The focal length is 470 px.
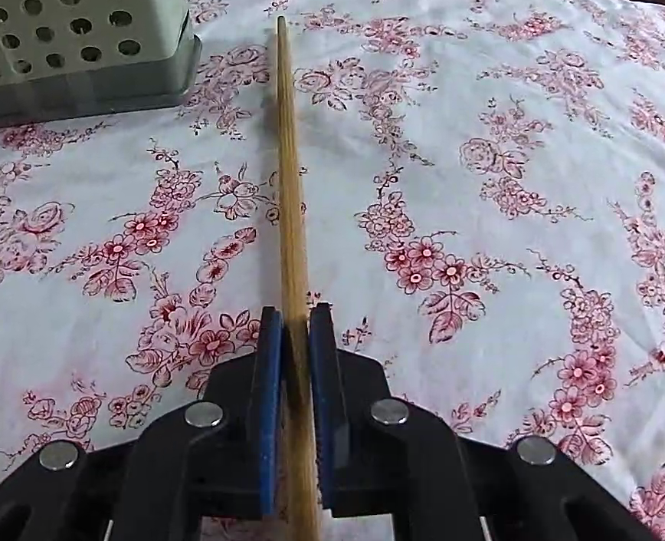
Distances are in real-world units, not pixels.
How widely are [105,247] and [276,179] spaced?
0.207 feet

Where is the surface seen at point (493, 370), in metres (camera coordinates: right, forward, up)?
(0.044, 0.124, -0.028)

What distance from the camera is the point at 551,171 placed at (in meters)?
0.165

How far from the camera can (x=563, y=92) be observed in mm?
194

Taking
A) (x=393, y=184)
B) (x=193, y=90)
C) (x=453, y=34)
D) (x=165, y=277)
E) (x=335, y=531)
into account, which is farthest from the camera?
(x=453, y=34)

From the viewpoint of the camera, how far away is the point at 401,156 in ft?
0.549

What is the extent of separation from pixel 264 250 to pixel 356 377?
0.064m

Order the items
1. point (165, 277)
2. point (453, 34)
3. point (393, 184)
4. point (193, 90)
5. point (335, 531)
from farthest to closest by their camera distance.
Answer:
point (453, 34) → point (193, 90) → point (393, 184) → point (165, 277) → point (335, 531)

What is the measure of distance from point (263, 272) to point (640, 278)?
12.7cm

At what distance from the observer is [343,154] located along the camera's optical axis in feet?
0.550

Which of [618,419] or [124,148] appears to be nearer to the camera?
[618,419]

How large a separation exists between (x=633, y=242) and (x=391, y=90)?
115mm

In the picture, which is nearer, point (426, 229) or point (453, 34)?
point (426, 229)

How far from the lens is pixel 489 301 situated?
0.443 feet

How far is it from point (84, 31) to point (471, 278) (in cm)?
16.7

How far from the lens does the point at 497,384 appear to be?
12.1 cm

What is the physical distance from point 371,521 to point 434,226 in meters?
0.091

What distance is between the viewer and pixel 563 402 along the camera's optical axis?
0.117m

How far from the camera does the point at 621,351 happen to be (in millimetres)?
125

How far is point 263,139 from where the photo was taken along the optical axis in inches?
6.72

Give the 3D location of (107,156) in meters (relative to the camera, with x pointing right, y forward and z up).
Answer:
(-0.088, 0.166, 0.043)

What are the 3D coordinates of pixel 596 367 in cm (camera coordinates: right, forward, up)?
(7.8, 12.3, -3.1)

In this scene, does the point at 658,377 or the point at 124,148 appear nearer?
the point at 658,377
